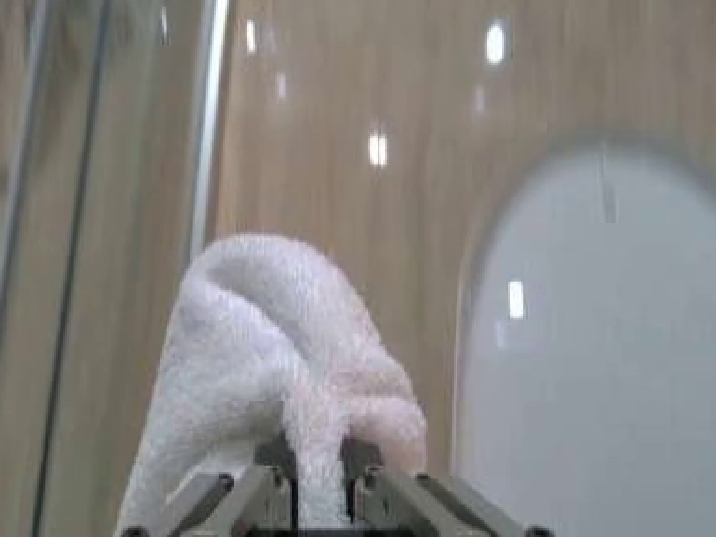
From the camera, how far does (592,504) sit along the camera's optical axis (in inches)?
15.82

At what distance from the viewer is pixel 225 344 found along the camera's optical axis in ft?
0.769

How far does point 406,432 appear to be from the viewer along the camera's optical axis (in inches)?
9.02

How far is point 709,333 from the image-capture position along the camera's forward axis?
42.4cm

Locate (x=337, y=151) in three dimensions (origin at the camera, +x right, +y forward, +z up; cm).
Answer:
(-1.8, 48.2, 7.1)

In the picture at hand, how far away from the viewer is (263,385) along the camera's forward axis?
22.8cm

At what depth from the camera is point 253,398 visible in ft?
0.743

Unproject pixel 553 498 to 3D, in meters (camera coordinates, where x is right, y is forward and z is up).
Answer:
(0.121, 0.399, -0.109)

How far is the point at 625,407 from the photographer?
1.358 feet

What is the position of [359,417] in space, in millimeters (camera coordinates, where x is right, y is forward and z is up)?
(0, 224, -40)

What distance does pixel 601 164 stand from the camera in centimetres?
44.4

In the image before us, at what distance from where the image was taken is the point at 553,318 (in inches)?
16.55
